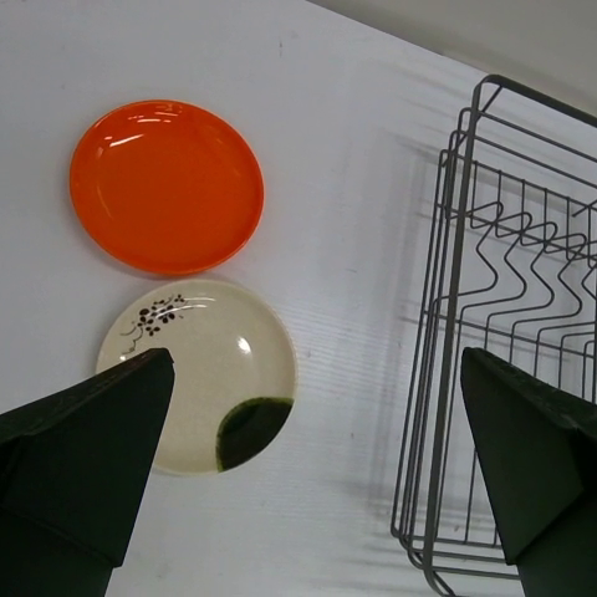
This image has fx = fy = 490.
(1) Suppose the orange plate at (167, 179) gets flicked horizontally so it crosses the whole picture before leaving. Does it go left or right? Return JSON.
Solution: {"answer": "right"}
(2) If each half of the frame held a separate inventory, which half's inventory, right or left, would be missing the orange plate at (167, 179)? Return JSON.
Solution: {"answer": "right"}
